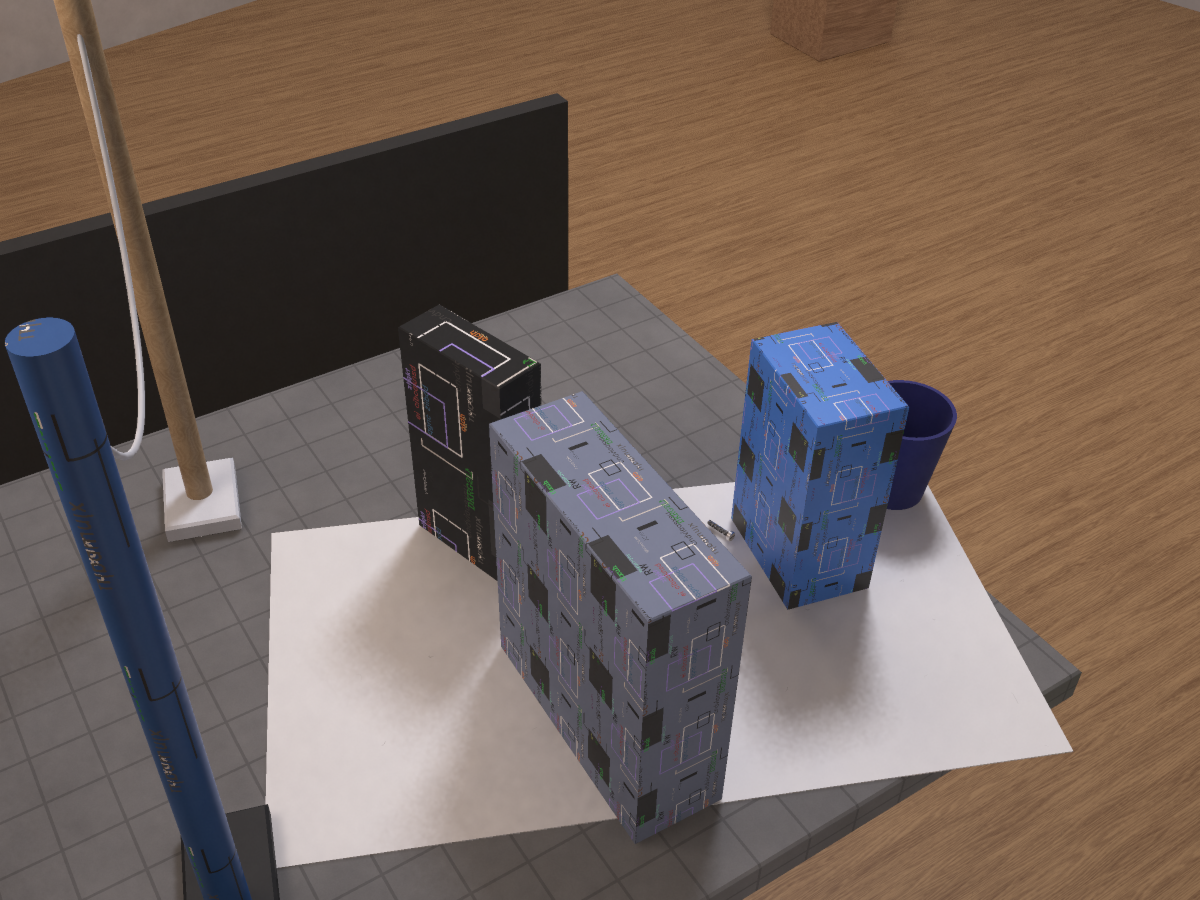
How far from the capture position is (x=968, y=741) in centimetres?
81.2

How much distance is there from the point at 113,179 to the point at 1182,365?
225.6 centimetres

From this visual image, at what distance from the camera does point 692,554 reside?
2.157 ft

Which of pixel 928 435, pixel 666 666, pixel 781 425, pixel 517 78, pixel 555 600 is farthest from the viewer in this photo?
pixel 517 78

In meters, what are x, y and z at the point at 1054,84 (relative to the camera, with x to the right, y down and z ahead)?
(1.223, -0.984, 3.440)

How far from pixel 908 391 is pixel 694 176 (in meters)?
2.15

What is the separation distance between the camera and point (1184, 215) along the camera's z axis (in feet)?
9.61

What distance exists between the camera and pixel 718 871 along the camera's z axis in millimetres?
741

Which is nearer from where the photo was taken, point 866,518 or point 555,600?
point 555,600

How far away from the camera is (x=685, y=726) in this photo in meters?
0.70

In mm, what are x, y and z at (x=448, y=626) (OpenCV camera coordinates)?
(-104, 121, 878)

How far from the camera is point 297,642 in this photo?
865mm

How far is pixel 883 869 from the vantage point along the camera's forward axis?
1660 mm

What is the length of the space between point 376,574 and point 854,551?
33.7 centimetres

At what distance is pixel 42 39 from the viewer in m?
3.38

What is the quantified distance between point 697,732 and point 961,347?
1967mm

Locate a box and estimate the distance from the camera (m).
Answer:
(455, 422), 0.841 m

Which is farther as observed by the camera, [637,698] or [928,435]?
[928,435]
